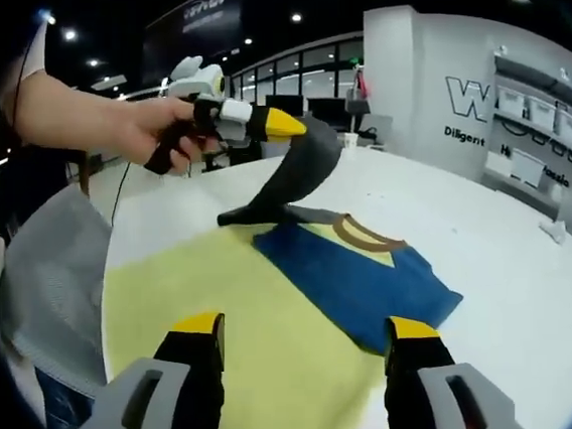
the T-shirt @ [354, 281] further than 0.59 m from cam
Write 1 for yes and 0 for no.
0
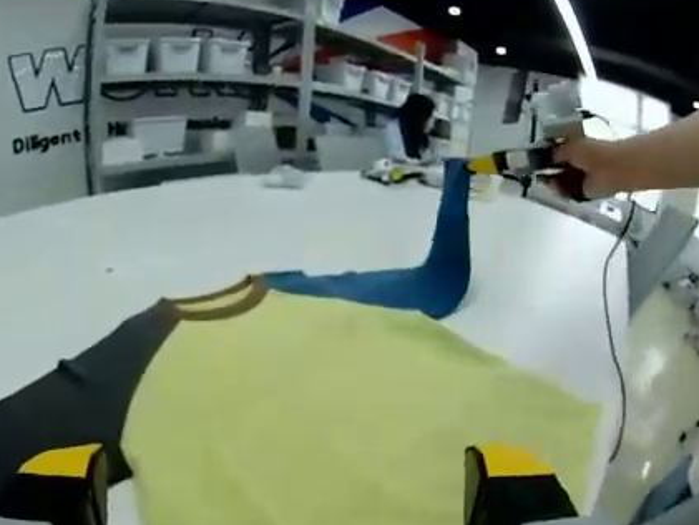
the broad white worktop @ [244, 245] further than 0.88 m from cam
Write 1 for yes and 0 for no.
0
